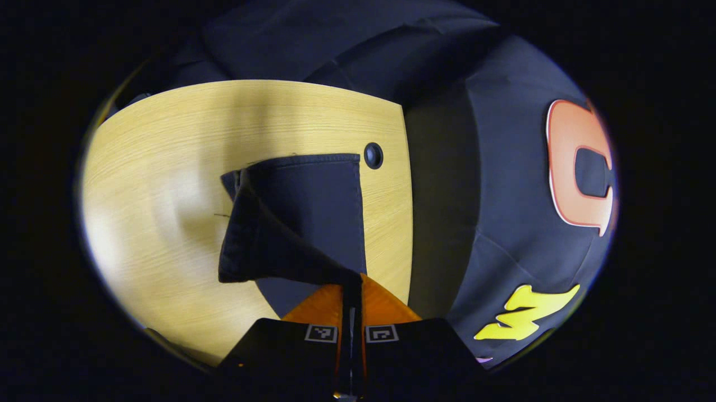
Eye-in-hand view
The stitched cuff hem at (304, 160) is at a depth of 235 millimeters.
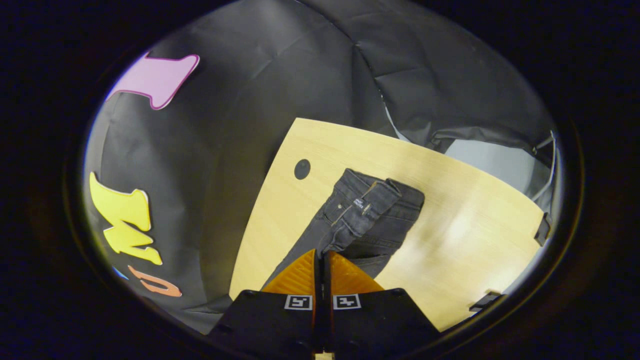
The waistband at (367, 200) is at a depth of 155 millimeters.
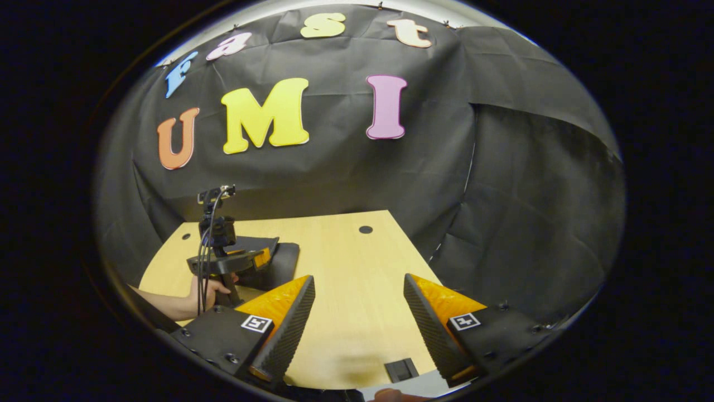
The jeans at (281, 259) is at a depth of 505 millimeters.
